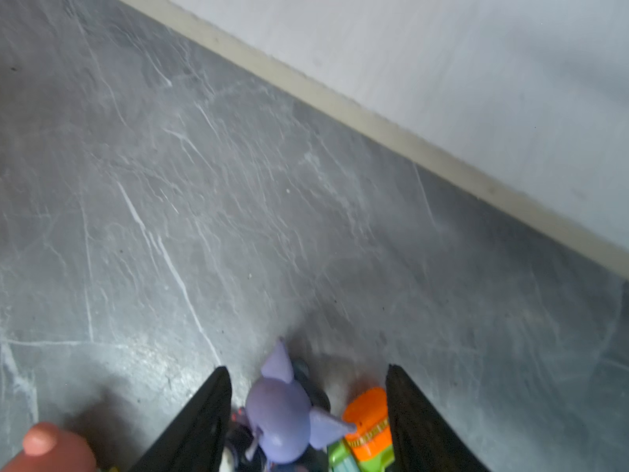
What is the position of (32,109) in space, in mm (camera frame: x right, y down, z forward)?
(-179, -75, 160)

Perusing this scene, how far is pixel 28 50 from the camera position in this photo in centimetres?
16.3

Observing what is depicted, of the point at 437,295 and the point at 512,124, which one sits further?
the point at 437,295

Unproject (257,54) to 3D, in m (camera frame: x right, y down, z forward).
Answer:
(-0.022, -0.066, 0.100)

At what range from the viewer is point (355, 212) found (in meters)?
0.16

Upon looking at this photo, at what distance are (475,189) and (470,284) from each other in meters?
0.07

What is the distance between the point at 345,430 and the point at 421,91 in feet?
0.45

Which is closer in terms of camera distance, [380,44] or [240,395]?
[380,44]

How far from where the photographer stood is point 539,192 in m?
0.10

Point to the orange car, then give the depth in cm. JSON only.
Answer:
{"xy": [368, 421], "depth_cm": 12.9}

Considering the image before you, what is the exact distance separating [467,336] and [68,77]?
0.29 metres

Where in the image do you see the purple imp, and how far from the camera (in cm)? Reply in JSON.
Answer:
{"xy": [282, 417], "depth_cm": 12.0}

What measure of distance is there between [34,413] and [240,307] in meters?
0.13

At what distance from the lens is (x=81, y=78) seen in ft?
0.53

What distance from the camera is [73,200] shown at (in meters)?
0.16

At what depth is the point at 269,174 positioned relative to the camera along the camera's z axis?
0.16 m

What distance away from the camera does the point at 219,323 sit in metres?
0.15

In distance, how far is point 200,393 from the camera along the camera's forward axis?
0.259ft
